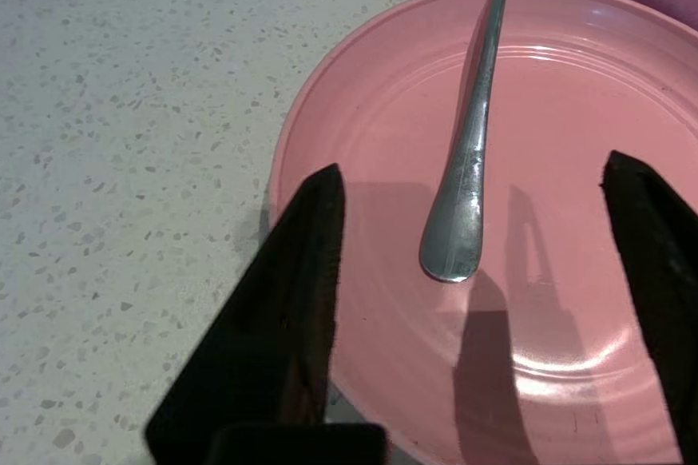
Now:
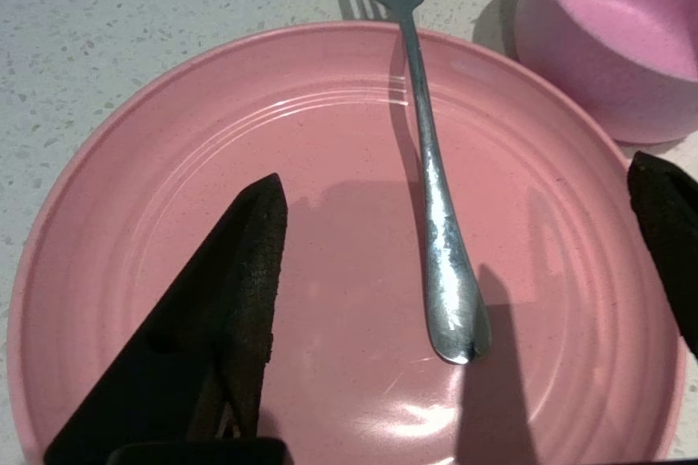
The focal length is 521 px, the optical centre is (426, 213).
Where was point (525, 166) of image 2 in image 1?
[645, 98]
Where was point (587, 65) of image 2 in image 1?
out of view
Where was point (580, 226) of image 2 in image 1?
out of view
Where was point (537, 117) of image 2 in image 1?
[648, 51]
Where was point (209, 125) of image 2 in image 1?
[361, 104]
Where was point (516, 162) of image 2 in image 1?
[635, 96]
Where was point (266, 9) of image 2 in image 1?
out of view
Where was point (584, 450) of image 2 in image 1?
out of view
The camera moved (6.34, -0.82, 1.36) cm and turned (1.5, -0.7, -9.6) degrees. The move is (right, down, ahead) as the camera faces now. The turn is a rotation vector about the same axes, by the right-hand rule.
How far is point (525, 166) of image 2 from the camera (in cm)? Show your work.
Match in image 1: (645, 98)
Lens distortion: small
Without the rotation = (645, 98) rotated by (-1.5, 0.7, 9.6) degrees = (667, 150)
Disparity in x = 667 − 525 = 142 px
Pixels from centre = 667 − 426 = 241 px
Depth = (focal length × move right − pixels from centre × move ahead) ÷ disparity = (521 × 6.34 − 241 × 1.36) ÷ 142 = (3303.14 − 327.76) ÷ 142 = 2975.38 ÷ 142 = 21.0 cm
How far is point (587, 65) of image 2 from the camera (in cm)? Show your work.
Match in image 1: out of view, so can't triangulate
Depth by eye ≈ 19.3 cm
